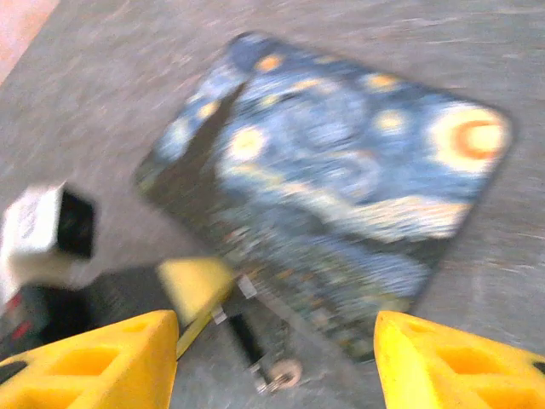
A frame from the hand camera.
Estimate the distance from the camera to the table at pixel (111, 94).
36.7 cm

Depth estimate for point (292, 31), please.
30.8 cm

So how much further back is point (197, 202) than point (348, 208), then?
2.9 cm

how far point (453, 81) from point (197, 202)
20.0 cm

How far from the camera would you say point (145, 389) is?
7.2 cm

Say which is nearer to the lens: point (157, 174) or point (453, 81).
point (157, 174)

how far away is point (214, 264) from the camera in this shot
19.0 cm

